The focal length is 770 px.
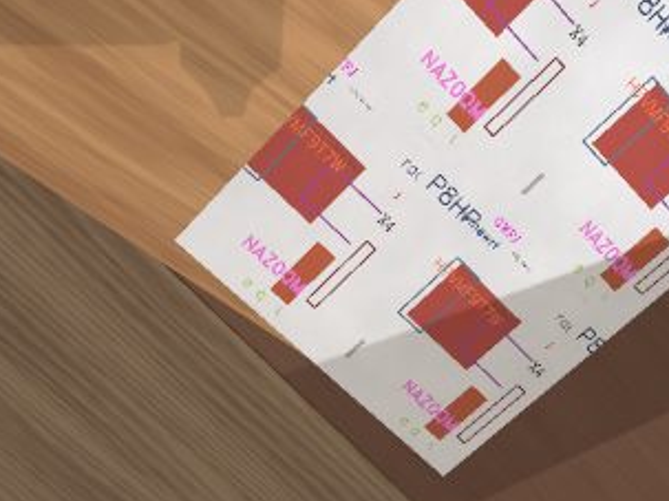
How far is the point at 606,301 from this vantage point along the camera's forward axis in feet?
1.446

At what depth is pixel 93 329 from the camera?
4.275 feet

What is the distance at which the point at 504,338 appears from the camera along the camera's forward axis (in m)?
0.437

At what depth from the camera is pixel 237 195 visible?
1.275ft

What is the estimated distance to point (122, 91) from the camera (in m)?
0.364

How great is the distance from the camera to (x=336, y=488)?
1479mm
